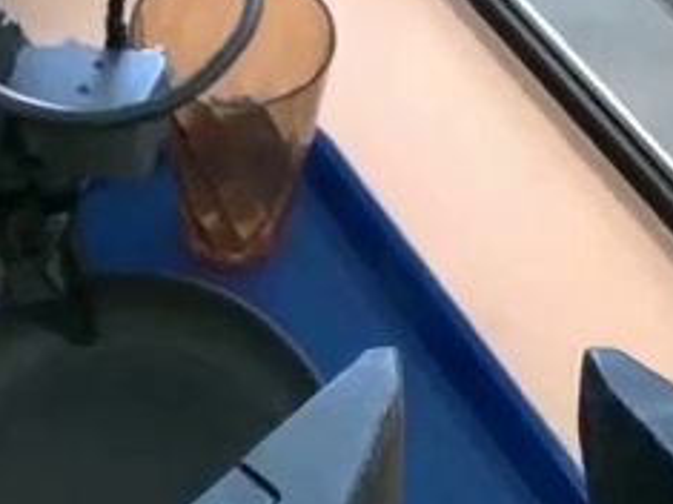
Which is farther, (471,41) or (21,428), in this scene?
(471,41)

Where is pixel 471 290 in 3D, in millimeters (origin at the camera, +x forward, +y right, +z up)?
(547, 81, -23)

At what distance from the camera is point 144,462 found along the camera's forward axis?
483mm

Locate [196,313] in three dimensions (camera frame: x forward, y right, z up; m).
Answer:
(0.504, -0.073, -0.033)

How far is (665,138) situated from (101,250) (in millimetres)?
1453

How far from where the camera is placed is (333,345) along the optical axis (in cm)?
52.6

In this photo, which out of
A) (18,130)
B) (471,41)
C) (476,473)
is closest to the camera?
(18,130)

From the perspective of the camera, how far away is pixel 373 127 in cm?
61.0

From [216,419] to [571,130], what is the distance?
30.3 centimetres

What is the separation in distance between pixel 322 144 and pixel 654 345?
23.4 centimetres

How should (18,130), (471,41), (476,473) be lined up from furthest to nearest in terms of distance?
(471,41) > (476,473) > (18,130)

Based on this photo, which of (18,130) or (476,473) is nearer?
(18,130)

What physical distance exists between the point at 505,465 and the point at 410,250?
0.132m

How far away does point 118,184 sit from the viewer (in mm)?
585

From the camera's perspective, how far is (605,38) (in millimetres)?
1901

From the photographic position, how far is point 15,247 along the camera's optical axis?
0.387 meters

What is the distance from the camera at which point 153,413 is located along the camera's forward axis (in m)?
0.497

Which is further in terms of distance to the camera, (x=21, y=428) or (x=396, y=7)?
(x=396, y=7)

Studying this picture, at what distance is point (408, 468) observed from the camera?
1.597ft

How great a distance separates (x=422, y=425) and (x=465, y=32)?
30.2 cm

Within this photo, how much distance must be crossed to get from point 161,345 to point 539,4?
1640mm

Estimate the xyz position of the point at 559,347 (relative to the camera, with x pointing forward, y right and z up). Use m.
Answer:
(0.527, 0.130, -0.056)

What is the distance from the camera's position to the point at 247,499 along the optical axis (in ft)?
0.225
